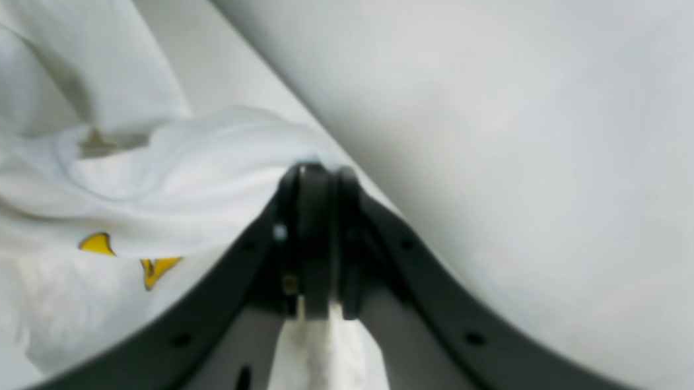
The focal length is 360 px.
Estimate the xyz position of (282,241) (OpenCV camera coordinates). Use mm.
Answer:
(-16, 12, 89)

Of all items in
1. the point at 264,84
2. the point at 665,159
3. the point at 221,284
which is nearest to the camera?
the point at 221,284

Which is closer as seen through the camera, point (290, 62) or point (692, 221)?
point (692, 221)

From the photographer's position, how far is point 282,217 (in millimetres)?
93

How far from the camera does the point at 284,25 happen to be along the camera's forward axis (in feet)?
2.125

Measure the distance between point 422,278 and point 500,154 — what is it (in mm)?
530

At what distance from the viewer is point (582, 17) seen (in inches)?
16.91

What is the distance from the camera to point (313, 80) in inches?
26.36

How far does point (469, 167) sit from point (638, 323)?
34.2 cm

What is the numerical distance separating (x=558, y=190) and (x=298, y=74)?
0.472 meters

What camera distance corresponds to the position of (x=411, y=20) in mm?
534

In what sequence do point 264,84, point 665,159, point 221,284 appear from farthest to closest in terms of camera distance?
1. point 264,84
2. point 665,159
3. point 221,284

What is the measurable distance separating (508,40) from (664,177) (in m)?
0.253

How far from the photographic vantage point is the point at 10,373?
0.314 meters

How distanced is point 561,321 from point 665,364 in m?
0.146

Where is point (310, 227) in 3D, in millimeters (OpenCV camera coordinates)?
(-10, 8, 92)

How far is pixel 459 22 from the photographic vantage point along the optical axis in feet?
1.645

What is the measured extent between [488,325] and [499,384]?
0.55 inches

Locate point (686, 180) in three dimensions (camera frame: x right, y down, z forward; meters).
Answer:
(0.401, -0.017, 0.445)

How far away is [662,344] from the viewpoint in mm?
549

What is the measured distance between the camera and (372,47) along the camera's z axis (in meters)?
0.580

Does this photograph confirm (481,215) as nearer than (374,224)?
No

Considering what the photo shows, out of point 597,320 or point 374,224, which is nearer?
point 374,224
